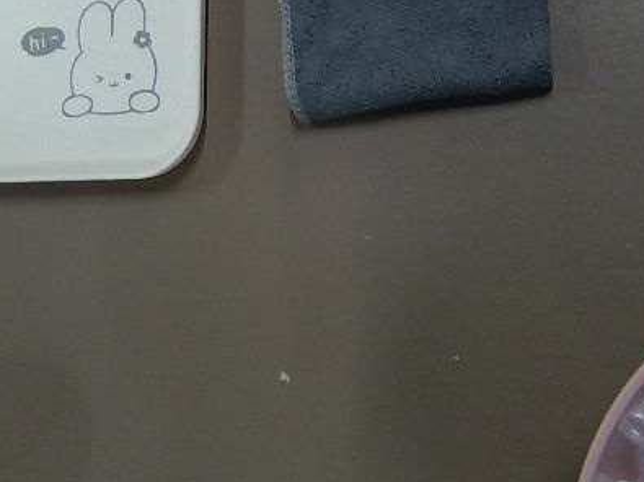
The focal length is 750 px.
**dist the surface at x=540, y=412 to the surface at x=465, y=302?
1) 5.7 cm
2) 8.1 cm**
1

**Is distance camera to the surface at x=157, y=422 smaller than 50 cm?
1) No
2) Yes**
2

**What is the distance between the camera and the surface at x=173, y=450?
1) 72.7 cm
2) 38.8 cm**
2

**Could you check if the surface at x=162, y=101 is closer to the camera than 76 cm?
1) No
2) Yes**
2

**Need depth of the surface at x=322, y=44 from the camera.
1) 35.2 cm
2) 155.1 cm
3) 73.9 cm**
1

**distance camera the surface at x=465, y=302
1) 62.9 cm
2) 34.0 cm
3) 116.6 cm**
2

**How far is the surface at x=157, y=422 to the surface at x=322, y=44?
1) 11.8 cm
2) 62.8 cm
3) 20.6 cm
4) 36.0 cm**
3

